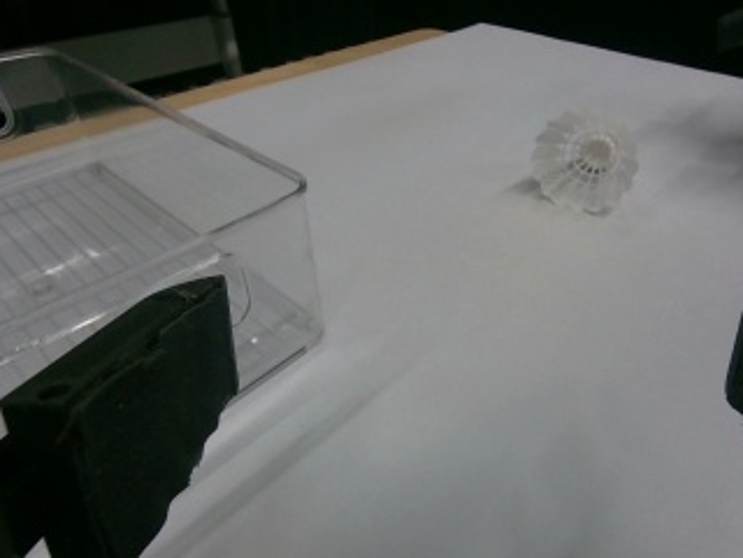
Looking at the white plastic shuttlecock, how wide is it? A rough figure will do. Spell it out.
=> Six centimetres.
